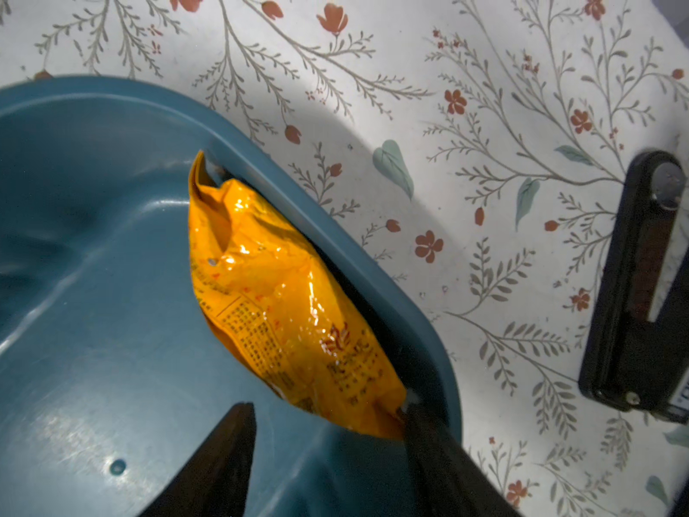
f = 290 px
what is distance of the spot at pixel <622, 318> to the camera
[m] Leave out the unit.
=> 0.183
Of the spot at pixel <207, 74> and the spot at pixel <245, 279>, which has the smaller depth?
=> spot at pixel <245, 279>
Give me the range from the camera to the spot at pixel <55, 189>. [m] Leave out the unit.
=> 0.093
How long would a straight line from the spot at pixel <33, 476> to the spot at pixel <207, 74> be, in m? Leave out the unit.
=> 0.183
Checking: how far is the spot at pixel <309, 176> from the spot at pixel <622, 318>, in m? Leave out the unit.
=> 0.204
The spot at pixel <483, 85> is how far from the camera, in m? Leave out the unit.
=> 0.175
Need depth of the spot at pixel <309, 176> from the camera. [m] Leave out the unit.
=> 0.149
